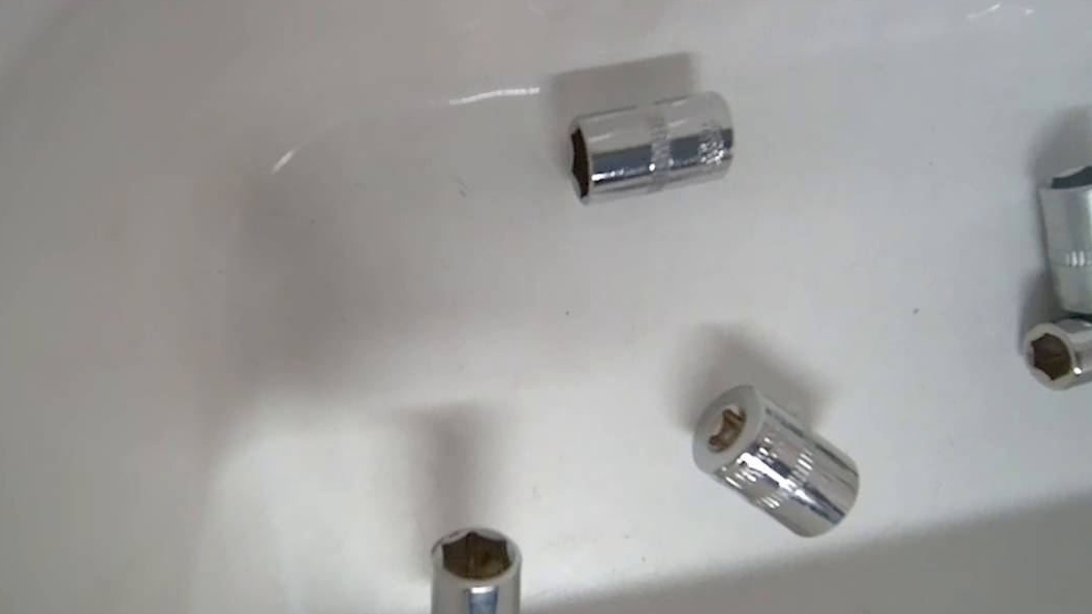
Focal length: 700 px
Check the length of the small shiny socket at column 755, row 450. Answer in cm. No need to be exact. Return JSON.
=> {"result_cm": 3}
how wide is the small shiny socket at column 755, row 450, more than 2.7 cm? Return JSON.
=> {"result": false}
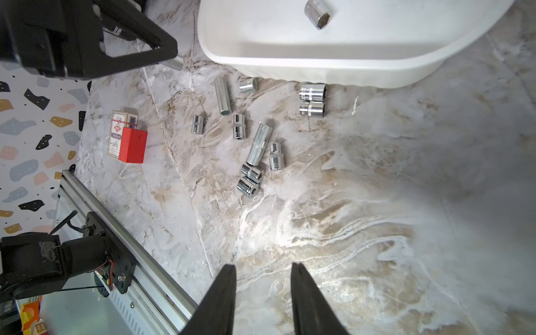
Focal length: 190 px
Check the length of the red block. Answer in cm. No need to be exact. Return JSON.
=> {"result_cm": 6}
